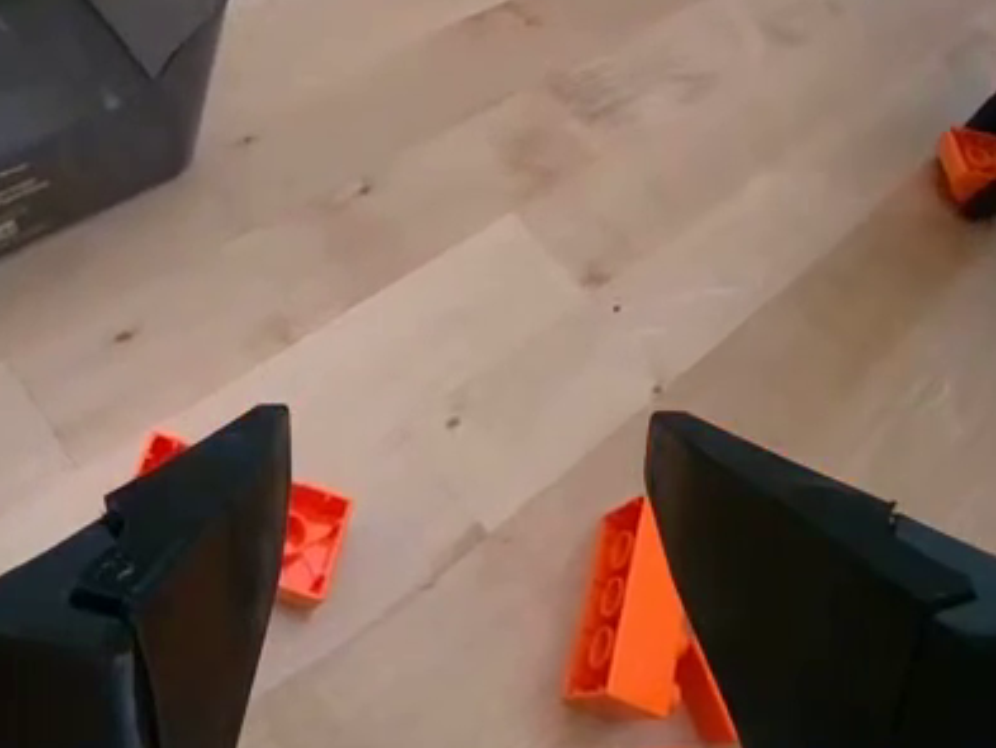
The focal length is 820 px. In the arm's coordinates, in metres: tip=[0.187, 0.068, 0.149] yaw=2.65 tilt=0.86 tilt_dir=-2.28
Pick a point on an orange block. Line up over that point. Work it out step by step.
Orange block: pixel (982, 155)
Going straight down, the gripper lands at: (292, 622)
Gap right in the image ≈ 0.319 m
Gap up in the image ≈ 0.217 m
Image right, in the arm's axes = (cos(yaw), sin(yaw)) = (cos(2.65), sin(2.65)) = (-0.882, 0.472)
Image up, in the arm's axes = (-sin(yaw), cos(yaw)) = (-0.472, -0.882)
Move = gap right × image right + gap up × image up = 0.319 × (-0.882, 0.472) + 0.217 × (-0.472, -0.882) = (-0.384, -0.041) m
Goal = tip + move = (0.187, 0.068) + (-0.384, -0.041) = (-0.197, 0.027) m
Length of the move = √((-0.384)² + (-0.041)²) = 0.386 m
Already lined up (within 0.02 m)? 0.386 ≥ 0.02, so no
